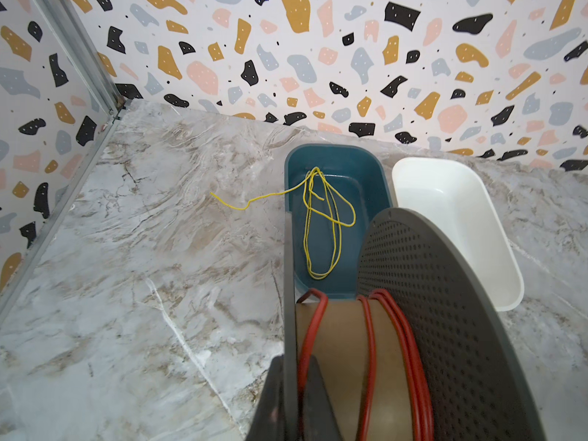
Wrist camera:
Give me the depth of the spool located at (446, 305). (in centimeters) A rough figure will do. 10 cm
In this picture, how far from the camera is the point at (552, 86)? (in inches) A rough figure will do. 17 in
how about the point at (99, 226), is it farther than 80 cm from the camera no
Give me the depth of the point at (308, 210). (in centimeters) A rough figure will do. 43 cm
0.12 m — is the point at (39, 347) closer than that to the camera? no
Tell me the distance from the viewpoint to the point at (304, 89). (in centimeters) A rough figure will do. 49 cm
